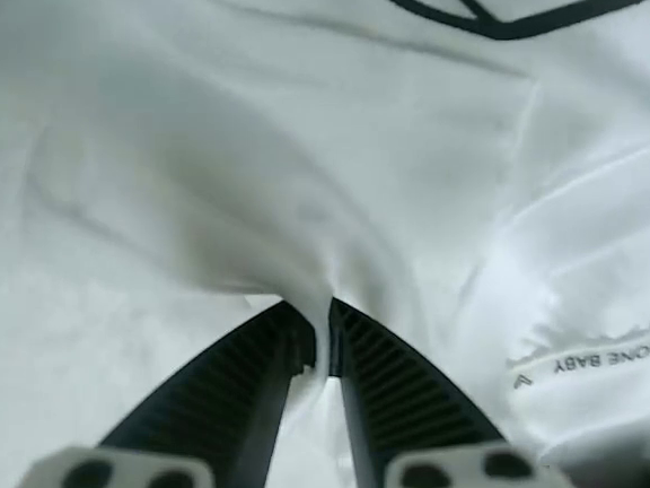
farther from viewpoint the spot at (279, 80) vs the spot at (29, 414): the spot at (29, 414)
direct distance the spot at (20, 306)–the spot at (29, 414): 0.037m
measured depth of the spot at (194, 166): 0.131m
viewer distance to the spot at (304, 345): 0.128m
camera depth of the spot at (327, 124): 0.131m
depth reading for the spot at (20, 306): 0.143m
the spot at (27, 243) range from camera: 0.136m
